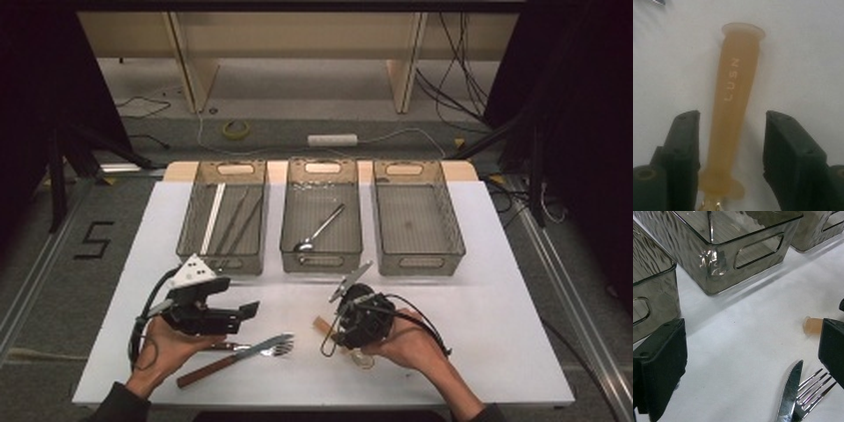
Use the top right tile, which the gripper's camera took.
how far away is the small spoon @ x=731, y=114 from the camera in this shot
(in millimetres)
118 millimetres
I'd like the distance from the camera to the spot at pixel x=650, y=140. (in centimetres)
12.9 centimetres
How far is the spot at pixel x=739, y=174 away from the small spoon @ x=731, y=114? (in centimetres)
3.1 centimetres
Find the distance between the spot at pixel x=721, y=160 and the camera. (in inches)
4.7 inches
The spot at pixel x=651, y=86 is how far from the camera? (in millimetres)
134 millimetres
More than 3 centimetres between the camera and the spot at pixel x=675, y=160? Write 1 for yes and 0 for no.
1
